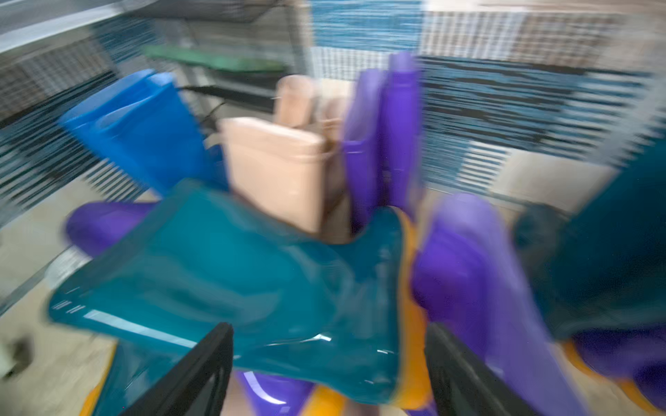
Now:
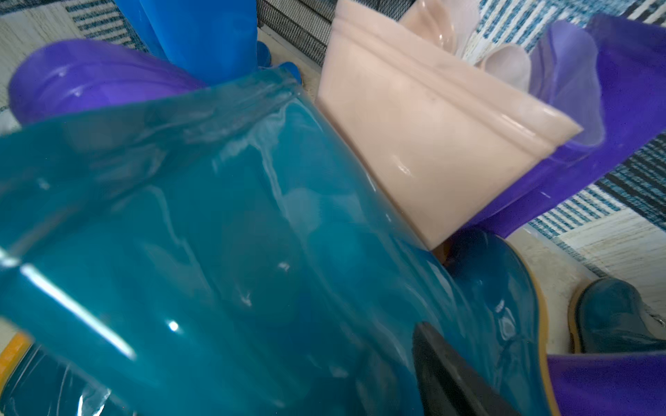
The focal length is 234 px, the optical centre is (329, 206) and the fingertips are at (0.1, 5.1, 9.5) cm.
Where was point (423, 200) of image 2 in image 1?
[288, 207]
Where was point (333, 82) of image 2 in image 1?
[233, 162]
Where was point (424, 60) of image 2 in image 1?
[260, 138]
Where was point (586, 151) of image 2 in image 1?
[362, 143]
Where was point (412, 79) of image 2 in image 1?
[258, 149]
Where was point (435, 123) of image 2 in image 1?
[271, 166]
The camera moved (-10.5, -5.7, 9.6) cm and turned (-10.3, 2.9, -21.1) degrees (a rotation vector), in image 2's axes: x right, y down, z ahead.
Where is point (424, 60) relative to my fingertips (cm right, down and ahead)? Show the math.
Match in image 1: (260, 138)
Lens distortion: small
With the camera's turn undone = (260, 138) rotated by (10.3, -2.9, 21.1) degrees = (281, 63)
Disparity in x = 281 − 424 = -143 px
Pixels from centre = 281 − 329 = -48 px
Depth = (focal length × move right − pixels from centre × move ahead) ÷ disparity = (234 × (-10.5) − (-48) × 9.6) ÷ (-143) = (-2457 − (-460.8)) ÷ (-143) = -1996.2 ÷ (-143) = 14.0 cm
Right of the camera ≈ 5.7 cm
Down from the camera ≈ -8.1 cm
From the fingertips = (right, down, depth) − fingertips = (5.7, -8.1, 14.0) − (0.1, 5.1, 9.5) = (5.6, -13.2, 4.5) cm
If I closed now, would that point be between the fingertips? no
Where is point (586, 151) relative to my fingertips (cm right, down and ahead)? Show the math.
Match in image 1: (362, 143)
Lens distortion: small
With the camera's turn undone = (362, 143) rotated by (10.3, -2.9, 21.1) degrees = (381, 112)
Disparity in x = 381 − 586 = -205 px
Pixels from centre = 381 − 329 = 52 px
Depth = (focal length × move right − pixels from centre × move ahead) ÷ disparity = (234 × (-10.5) − 52 × 9.6) ÷ (-205) = (-2457 − 499.2) ÷ (-205) = -2956.2 ÷ (-205) = 14.4 cm
Right of the camera ≈ 15.9 cm
Down from the camera ≈ -3.1 cm
From the fingertips = (right, down, depth) − fingertips = (15.9, -3.1, 14.4) − (0.1, 5.1, 9.5) = (15.8, -8.2, 4.9) cm
If I closed now, would that point be between the fingertips? no
